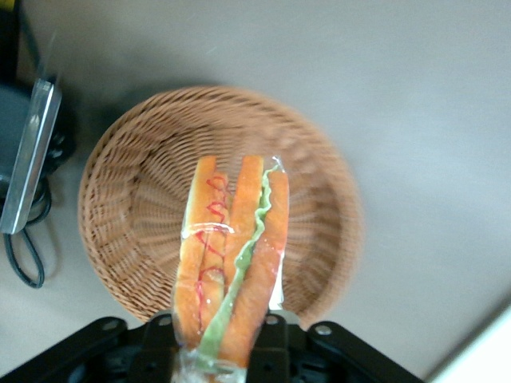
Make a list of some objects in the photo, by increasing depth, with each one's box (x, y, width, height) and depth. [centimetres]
- black device: [0, 0, 75, 289]; 27.1 cm
- black cable: [18, 2, 23, 67]; 32.1 cm
- brown wicker basket: [78, 87, 284, 241]; 35.4 cm

